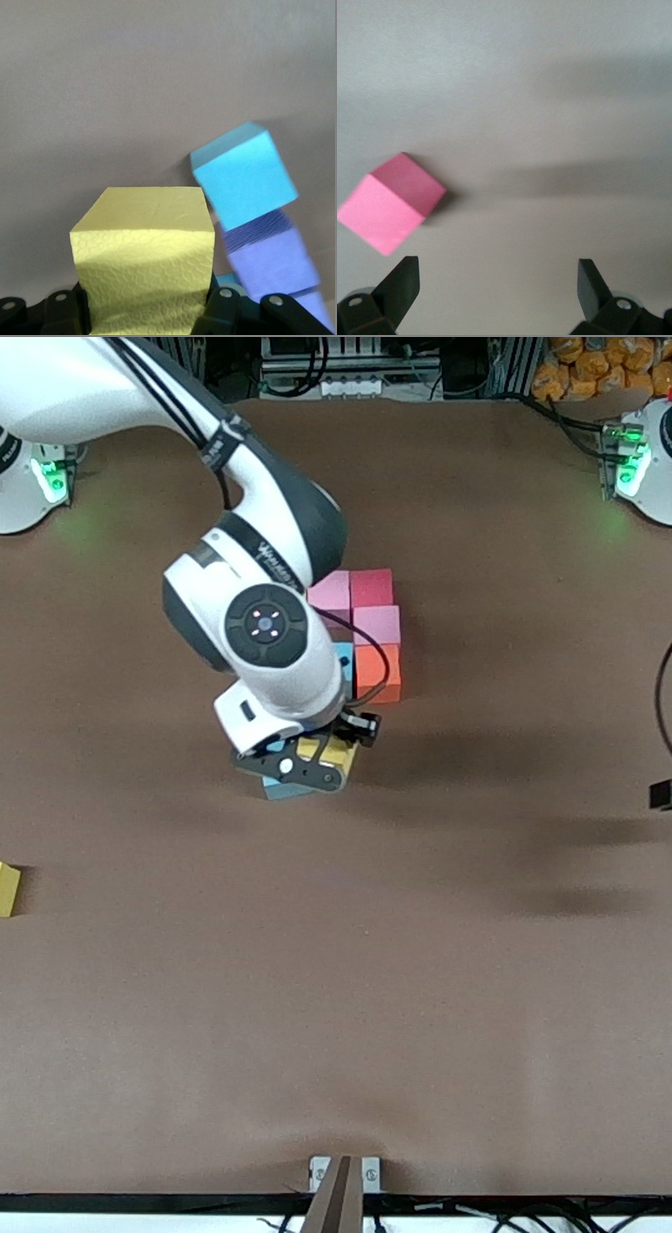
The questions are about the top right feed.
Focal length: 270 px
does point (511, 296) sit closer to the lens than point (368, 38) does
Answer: No
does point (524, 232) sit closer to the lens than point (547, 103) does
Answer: No
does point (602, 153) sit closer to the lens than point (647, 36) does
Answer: No
